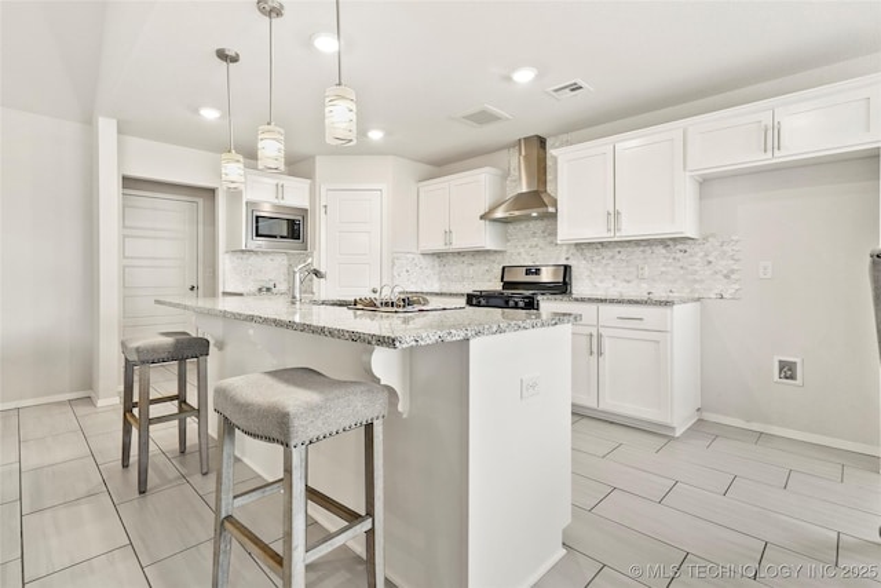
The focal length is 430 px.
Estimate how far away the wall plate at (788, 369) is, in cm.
288.5
